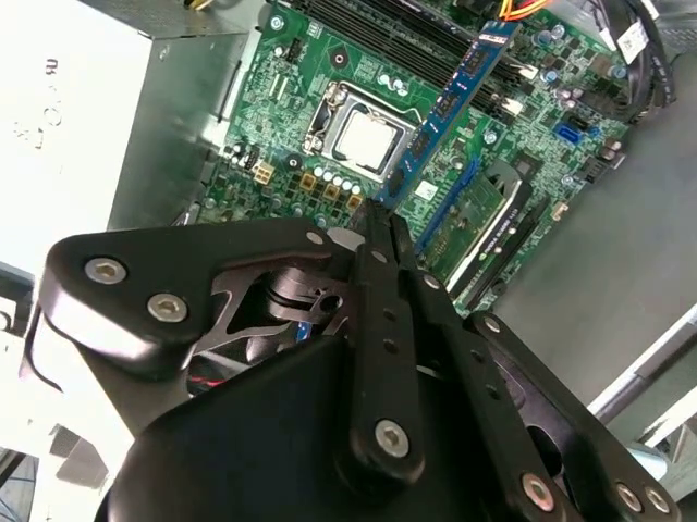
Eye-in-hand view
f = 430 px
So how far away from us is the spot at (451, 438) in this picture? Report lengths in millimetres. Approximately 79 millimetres.
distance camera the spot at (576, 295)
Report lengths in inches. About 11.0 inches from the camera.
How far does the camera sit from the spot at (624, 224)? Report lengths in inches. Estimated at 10.4 inches.
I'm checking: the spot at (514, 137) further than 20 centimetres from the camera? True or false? True.
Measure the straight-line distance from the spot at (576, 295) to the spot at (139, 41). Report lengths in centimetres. 27.4 centimetres or so.
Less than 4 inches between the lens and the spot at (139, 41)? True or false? False.
